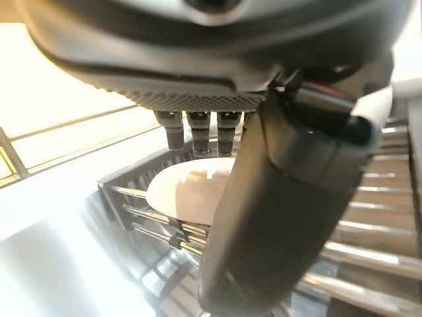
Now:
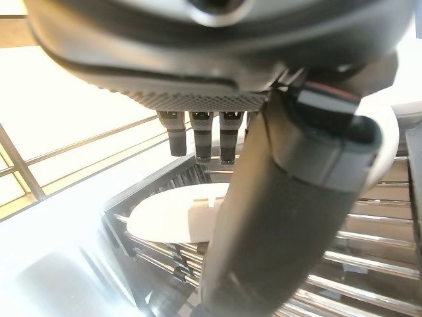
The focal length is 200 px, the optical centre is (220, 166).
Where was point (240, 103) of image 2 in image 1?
on the gripper
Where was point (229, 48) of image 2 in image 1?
on the gripper
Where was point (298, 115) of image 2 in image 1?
on the gripper
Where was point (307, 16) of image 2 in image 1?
on the gripper
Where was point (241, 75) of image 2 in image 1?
on the gripper
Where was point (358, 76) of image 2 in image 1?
on the gripper
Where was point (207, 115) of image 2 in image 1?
on the gripper
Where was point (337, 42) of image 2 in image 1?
on the gripper
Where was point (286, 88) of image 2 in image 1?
on the gripper
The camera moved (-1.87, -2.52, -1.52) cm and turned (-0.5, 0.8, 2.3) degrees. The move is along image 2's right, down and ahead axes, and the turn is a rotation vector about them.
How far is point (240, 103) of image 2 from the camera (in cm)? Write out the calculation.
Match in image 1: it moves with the camera, so can't triangulate
Estimated depth: about 7.0 cm
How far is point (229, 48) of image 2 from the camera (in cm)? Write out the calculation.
Match in image 1: it moves with the camera, so can't triangulate
Estimated depth: about 4.5 cm
